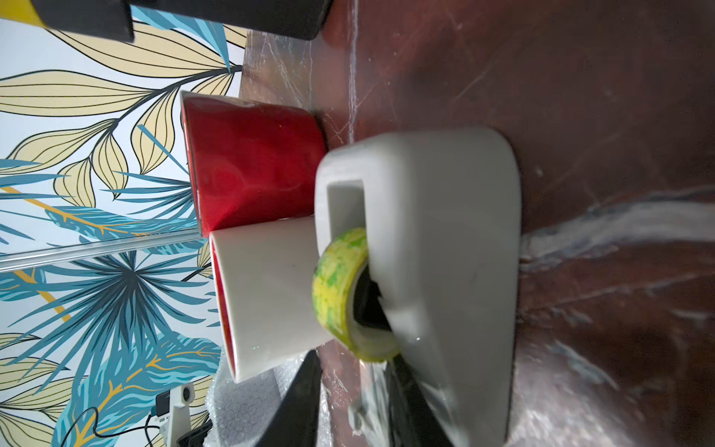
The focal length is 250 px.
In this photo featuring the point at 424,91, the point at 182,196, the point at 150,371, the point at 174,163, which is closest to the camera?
the point at 424,91

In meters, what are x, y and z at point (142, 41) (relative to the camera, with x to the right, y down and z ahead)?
(-0.263, -0.209, 0.315)

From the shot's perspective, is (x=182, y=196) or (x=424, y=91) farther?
(x=182, y=196)

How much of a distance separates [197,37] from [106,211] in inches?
21.10

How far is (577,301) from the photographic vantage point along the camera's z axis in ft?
0.242

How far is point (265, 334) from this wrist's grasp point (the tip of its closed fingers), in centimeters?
5.3

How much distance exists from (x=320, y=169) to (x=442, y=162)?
44 millimetres

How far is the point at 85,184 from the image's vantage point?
20.09 inches

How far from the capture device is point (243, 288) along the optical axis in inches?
4.80

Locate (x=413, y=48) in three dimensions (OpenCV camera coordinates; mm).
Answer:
(28, -70, 110)

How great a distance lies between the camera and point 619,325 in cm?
6.7

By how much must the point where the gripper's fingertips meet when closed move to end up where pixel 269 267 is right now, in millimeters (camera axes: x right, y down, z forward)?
(-43, -28, 36)

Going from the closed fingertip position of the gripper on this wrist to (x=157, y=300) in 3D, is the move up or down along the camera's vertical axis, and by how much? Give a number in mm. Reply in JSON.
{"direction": "down", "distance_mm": 183}

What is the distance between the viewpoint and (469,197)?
6.9 cm

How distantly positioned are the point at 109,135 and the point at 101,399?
0.663 m

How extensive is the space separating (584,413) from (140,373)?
3.221 ft

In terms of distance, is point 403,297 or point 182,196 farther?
point 182,196

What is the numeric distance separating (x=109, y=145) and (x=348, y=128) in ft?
1.688

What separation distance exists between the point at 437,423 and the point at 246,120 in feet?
0.535

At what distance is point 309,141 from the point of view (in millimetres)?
175

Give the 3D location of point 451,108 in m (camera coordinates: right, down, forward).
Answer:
(0.040, -0.041, 0.099)

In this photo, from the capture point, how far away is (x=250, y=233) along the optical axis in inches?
5.71

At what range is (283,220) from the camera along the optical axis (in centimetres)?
16.7

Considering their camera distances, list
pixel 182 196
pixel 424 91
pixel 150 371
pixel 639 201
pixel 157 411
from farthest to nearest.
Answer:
1. pixel 150 371
2. pixel 182 196
3. pixel 157 411
4. pixel 424 91
5. pixel 639 201

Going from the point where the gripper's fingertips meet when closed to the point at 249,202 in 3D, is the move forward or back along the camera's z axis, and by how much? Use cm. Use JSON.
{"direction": "forward", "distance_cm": 6.2}

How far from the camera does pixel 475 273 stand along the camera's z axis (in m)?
0.073

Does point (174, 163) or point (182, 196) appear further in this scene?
point (182, 196)
